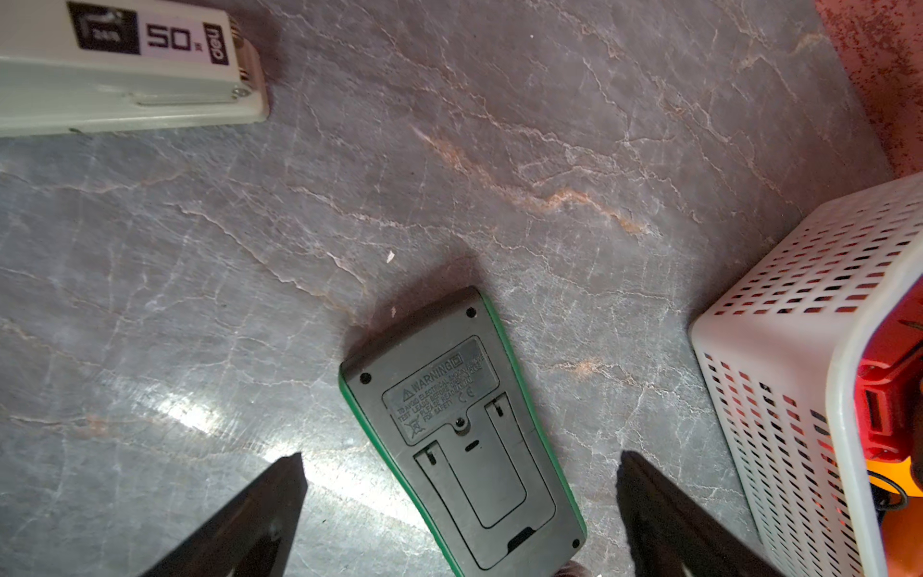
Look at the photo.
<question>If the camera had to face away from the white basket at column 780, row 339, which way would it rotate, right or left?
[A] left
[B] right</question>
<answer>[A]</answer>
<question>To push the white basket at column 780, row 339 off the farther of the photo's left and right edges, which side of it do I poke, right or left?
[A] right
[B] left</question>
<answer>[A]</answer>
